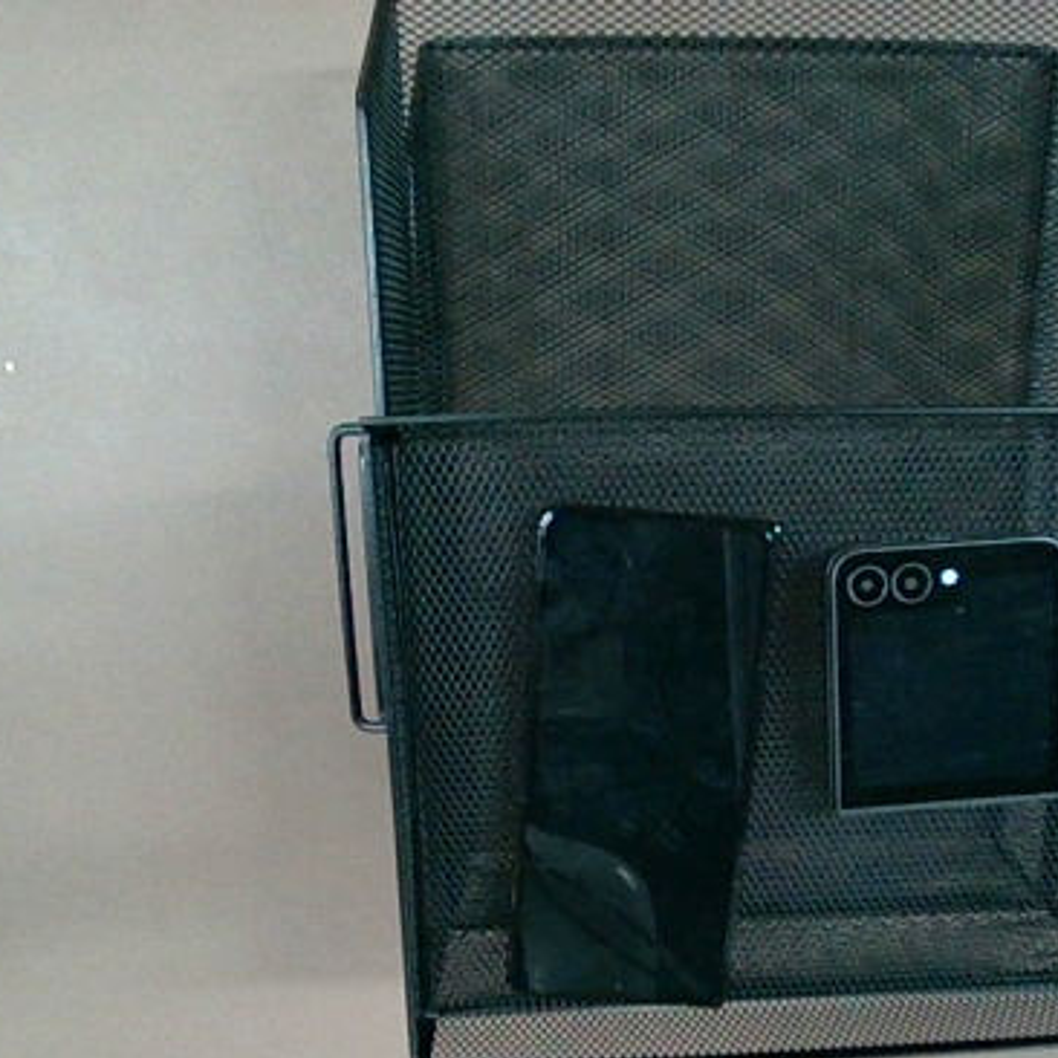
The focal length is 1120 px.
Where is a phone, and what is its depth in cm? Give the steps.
Pixel: (648, 599)
Edge pixels: (622, 1002), (658, 515)
Span in pixels = √((658 − 622)² + (1002 − 515)²) = 488 px
Real span ≈ 15.5 cm
Distance = focal length × real span ÷ span in pixels = 1120 × 15.5 ÷ 488 = 35.6 cm
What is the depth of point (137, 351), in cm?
43.3
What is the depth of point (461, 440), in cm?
32.3
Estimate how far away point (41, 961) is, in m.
0.494
